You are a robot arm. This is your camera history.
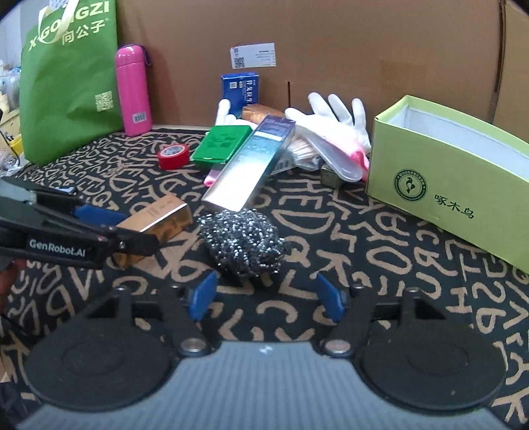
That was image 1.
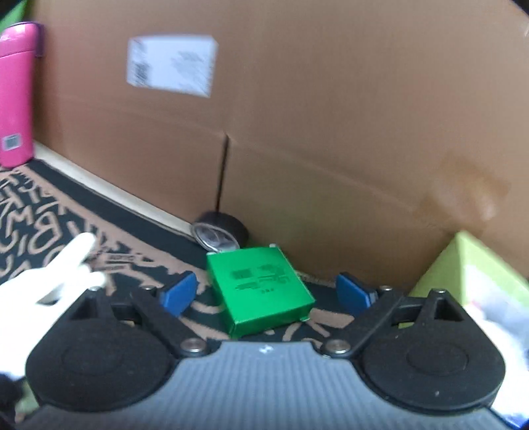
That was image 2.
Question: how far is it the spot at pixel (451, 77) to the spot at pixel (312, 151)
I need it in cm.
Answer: 9.8 cm

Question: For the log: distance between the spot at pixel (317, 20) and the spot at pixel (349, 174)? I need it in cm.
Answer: 9.1 cm

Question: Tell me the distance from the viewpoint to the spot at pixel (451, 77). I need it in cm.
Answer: 9.2 cm

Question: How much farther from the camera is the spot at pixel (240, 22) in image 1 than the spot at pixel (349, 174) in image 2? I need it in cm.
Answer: 17.0 cm

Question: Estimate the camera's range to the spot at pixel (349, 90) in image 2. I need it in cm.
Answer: 11.5 cm

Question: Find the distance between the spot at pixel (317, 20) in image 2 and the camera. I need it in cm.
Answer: 9.7 cm

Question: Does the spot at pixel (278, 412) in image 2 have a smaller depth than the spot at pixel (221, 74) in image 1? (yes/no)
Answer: yes

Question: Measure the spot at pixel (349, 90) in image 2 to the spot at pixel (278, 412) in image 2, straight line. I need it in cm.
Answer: 13.5 cm

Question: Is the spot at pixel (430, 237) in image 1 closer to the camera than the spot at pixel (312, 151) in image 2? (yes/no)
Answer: no

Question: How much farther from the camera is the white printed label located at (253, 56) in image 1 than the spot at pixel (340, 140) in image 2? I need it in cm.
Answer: 21.0 cm

